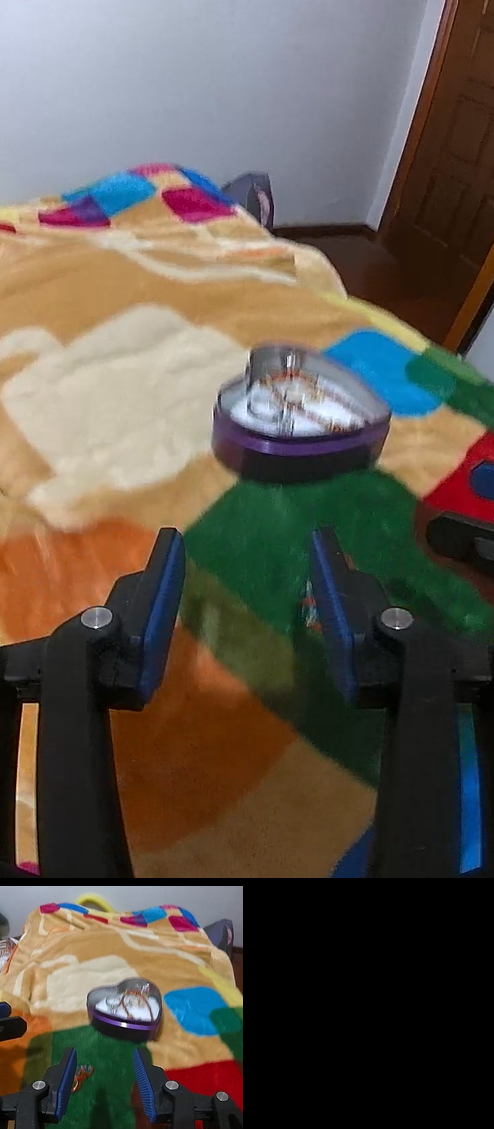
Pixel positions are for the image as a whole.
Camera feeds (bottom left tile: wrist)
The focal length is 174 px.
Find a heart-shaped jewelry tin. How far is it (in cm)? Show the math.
Location: (125, 1008)
Edges: (87, 1010), (162, 1010)
Size in the image = 162 - 87 = 75 px
True size: about 9.2 cm
Depth = focal length * true size / size in the image = 174 * 9.2 / 75 = 21.3 cm
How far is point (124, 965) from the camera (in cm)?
32.9
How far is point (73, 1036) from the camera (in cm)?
22.4
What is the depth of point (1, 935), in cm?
156.5
